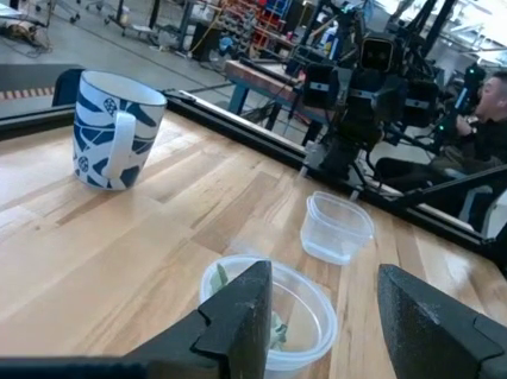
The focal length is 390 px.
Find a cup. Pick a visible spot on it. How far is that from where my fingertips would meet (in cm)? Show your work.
Where the fingertips would meet: at (331, 284), depth ≈ 11.0 cm
Cup: at (119, 105), depth ≈ 37.9 cm
Forward = object depth - fingertip depth = 37.9 - 11.0 = 26.9 cm
Right of the fingertips ≈ -18.4 cm
Down from the fingertips ≈ -13.0 cm
Distance = √(forward² + right² + down²) = √(26.9² + (-18.4)² + (-13.0)²) = 35.1 cm
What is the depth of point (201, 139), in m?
0.686
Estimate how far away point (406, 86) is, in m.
0.533
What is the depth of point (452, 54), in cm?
383.9
